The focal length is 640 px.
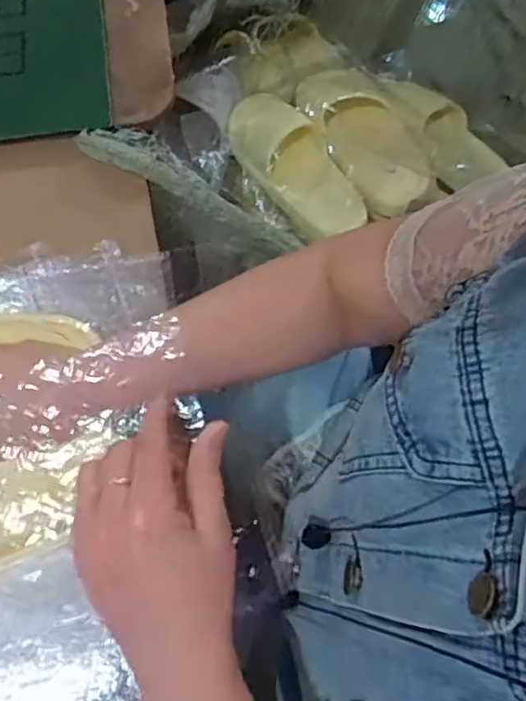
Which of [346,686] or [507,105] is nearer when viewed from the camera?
[346,686]

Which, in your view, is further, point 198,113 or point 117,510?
point 198,113

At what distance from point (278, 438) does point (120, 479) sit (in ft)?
0.855

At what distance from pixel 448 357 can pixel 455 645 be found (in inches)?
4.52

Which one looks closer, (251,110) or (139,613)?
(139,613)

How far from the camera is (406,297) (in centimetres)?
40.6

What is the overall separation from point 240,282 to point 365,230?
3.77 inches

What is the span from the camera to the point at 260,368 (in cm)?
46.7

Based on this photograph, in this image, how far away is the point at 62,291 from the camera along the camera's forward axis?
510mm

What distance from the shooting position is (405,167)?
0.768m

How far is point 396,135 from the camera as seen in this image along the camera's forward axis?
77.7cm

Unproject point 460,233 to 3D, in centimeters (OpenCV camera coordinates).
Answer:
(10.5, -6.5, 35.3)

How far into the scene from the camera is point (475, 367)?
11.61 inches

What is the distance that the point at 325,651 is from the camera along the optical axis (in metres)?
0.384

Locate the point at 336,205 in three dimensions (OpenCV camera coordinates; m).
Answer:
(0.087, -0.174, 0.761)

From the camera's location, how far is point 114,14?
0.620 meters

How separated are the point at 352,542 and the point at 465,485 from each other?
0.087 meters

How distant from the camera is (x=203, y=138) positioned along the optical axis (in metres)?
0.794

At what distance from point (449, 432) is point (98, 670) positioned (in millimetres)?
289

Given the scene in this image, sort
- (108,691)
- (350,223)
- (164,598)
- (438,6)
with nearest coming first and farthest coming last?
(164,598), (108,691), (350,223), (438,6)

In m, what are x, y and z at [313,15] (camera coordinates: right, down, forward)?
(0.076, -0.487, 0.882)

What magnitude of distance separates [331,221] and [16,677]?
1.763 ft

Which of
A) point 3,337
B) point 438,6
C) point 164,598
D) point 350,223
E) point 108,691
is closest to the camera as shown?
point 164,598
